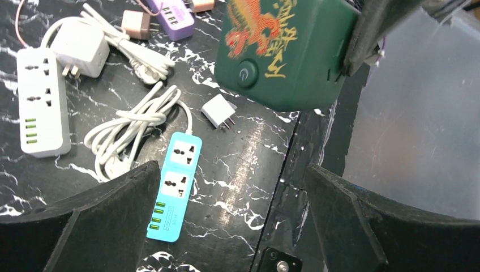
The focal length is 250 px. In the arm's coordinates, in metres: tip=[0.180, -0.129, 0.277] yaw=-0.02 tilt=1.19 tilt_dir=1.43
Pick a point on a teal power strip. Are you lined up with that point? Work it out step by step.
Teal power strip: pixel (172, 192)
Spot straight below the gripper: (189, 194)
Error right in the image ≈ -0.025 m
Error up in the image ≈ 0.001 m
Image right, in the arm's axes = (cos(yaw), sin(yaw)) = (cos(-0.02), sin(-0.02)) = (1.000, -0.020)
Image up, in the arm's axes = (-sin(yaw), cos(yaw)) = (0.020, 1.000)
Move = error right × image right + error up × image up = -0.025 × (1.000, -0.020) + 0.001 × (0.020, 1.000) = (-0.025, 0.002) m
Goal = tip + move = (0.180, -0.129) + (-0.025, 0.002) = (0.155, -0.127) m
Distance to move = √((-0.025)² + 0.002²) = 0.025 m
Lined up (within 0.02 m)? 0.025 ≥ 0.02, so no
